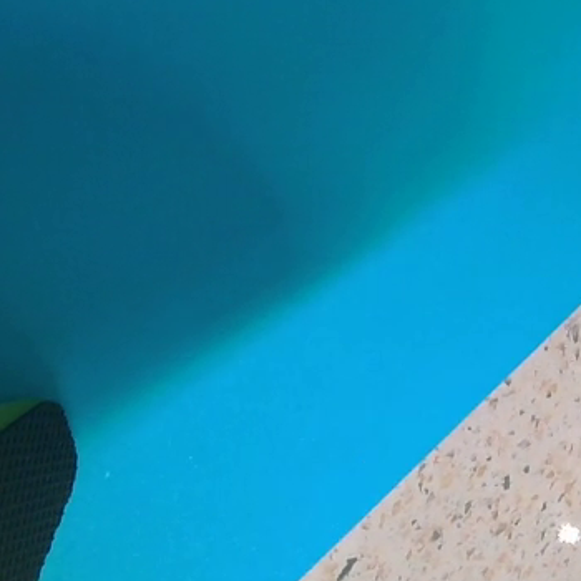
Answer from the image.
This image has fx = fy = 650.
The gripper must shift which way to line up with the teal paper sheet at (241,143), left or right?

left

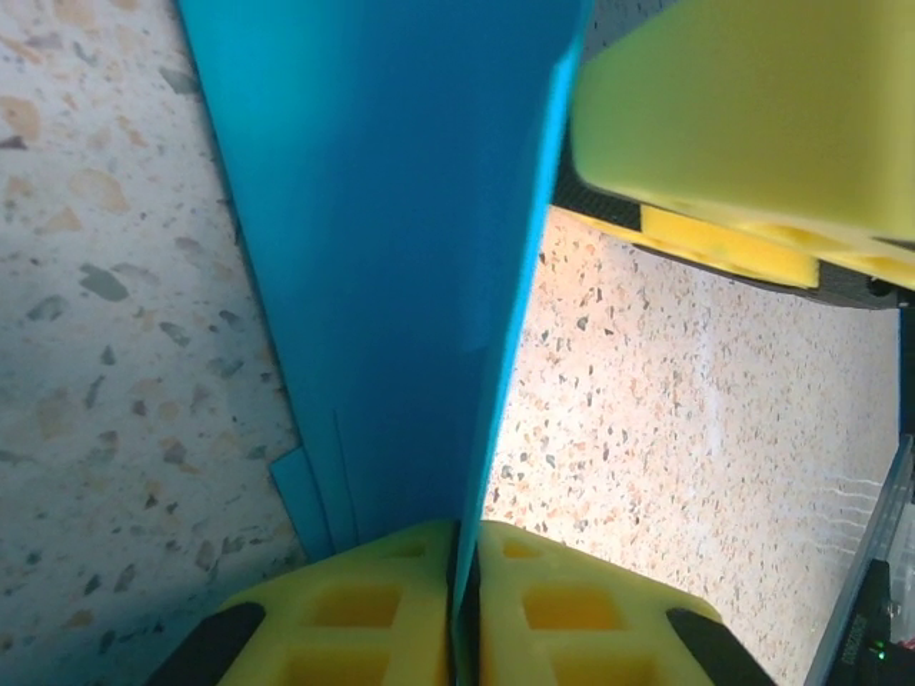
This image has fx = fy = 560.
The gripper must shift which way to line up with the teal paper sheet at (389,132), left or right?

left

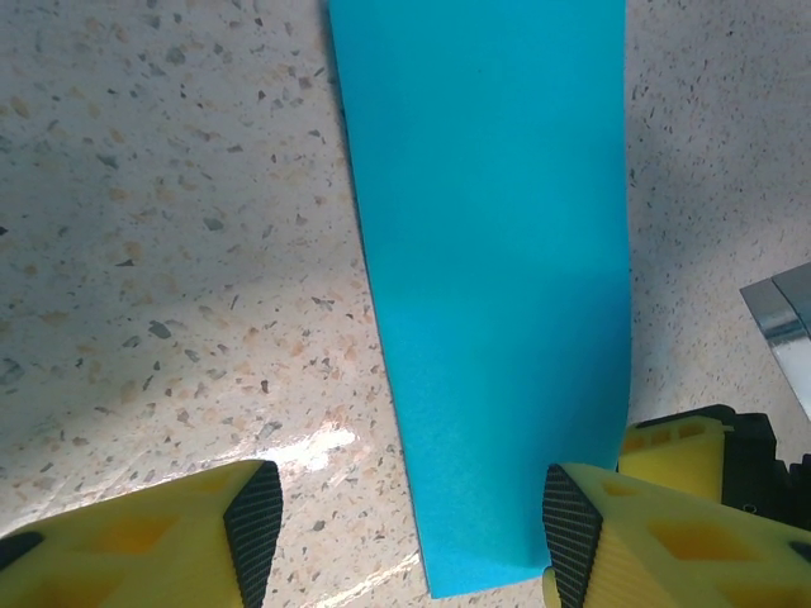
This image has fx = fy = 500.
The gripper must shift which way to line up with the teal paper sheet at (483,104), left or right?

right

